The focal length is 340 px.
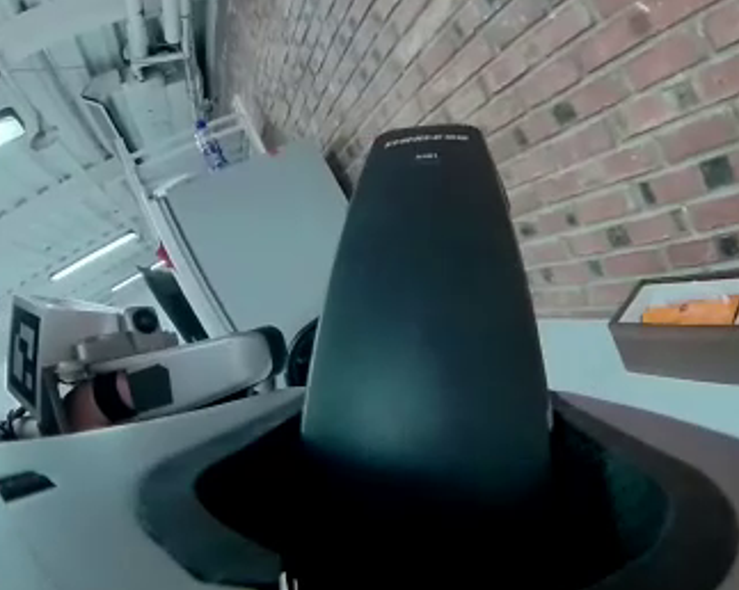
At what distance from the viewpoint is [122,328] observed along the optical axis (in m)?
0.21

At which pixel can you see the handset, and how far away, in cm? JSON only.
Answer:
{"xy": [422, 321], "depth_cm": 9.5}

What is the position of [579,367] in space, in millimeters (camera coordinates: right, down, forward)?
(369, 144, 550)

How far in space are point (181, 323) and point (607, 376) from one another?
9.027 ft

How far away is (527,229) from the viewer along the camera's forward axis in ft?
2.19

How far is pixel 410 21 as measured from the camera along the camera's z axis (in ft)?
1.91

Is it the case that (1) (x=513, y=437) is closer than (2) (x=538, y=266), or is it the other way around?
(1) (x=513, y=437)

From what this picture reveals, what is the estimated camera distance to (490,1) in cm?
42.4

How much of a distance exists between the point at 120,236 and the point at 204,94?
3.02 metres

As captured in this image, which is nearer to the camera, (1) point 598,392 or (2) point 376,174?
(2) point 376,174

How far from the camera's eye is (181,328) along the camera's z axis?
2518 millimetres

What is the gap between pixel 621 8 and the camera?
0.915ft

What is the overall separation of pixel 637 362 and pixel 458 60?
63.1 centimetres

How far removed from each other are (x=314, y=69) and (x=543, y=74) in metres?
0.82

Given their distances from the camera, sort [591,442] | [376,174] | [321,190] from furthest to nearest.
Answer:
[321,190] → [376,174] → [591,442]

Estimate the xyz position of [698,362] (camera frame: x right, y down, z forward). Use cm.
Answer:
(41.7, 11.1, 32.9)

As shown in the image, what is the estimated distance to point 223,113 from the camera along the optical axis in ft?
7.60

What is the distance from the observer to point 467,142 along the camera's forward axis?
4.71 inches
